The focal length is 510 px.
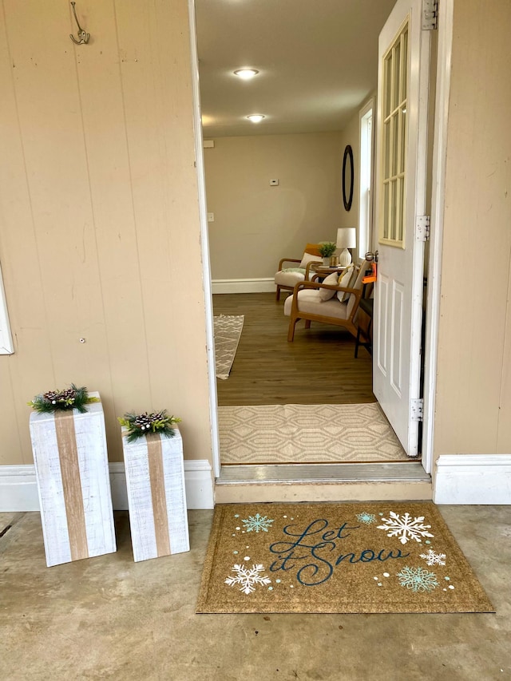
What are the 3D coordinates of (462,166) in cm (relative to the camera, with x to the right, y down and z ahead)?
(82, -69, 203)

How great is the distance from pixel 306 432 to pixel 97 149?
1.77 meters

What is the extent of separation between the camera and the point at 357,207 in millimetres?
6562

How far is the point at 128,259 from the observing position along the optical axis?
2158 millimetres

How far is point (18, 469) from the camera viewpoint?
236 cm

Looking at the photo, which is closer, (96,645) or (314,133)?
(96,645)

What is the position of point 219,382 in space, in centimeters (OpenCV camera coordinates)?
(-28, 31, 388)

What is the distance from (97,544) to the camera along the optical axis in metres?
2.05

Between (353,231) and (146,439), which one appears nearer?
(146,439)

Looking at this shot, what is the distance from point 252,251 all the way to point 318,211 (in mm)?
1263

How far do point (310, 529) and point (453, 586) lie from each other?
577mm

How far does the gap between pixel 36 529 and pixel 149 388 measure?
788 mm

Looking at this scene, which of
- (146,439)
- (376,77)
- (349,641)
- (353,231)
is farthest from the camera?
(353,231)

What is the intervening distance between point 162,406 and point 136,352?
269 mm

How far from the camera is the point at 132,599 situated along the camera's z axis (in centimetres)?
179

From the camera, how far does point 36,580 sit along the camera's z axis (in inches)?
75.2

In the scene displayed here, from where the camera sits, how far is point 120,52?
1.99 meters

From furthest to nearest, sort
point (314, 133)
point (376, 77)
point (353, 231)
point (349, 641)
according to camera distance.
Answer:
point (314, 133) → point (353, 231) → point (376, 77) → point (349, 641)

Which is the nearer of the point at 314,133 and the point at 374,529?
the point at 374,529

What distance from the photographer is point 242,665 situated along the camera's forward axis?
4.92ft

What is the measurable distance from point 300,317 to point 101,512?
3352 millimetres

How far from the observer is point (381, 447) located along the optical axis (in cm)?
262

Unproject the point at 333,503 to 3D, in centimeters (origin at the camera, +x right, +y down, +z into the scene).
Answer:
(35, 74, 231)
